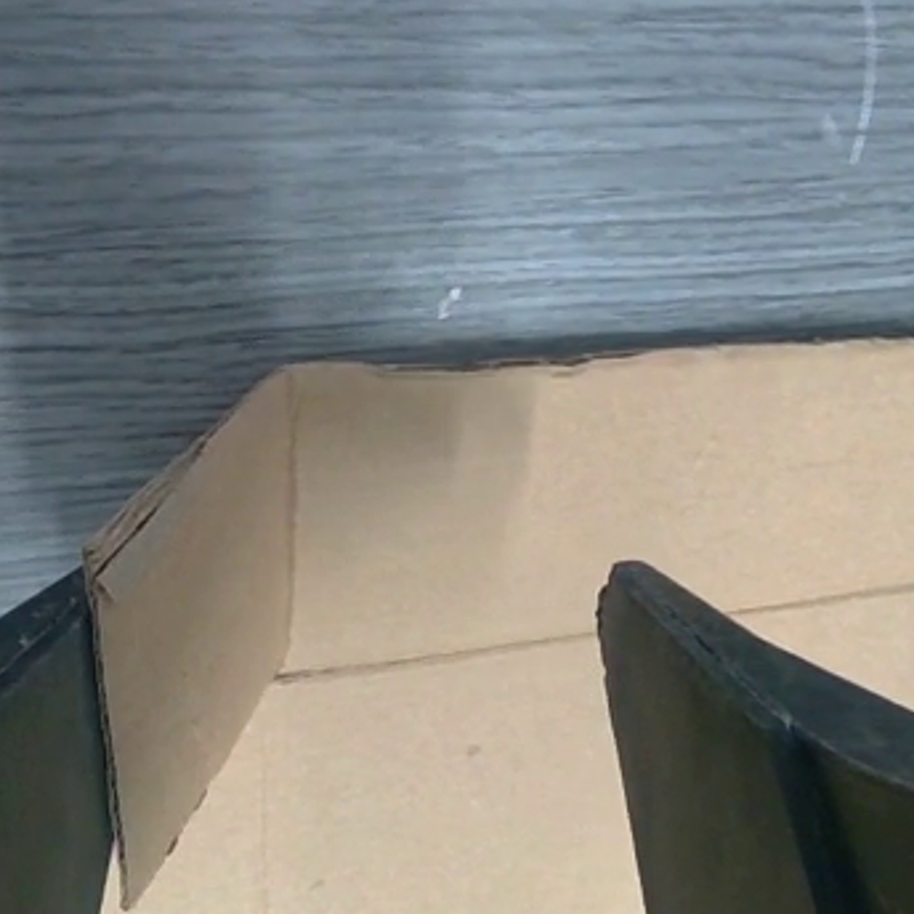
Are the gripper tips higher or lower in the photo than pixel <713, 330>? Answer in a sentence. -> The gripper tips are lower in the photo.
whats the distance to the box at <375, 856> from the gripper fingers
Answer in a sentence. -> From the end effector fingertips to the box at <375, 856> it is 90 millimeters.
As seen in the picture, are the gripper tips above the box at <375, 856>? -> Yes.
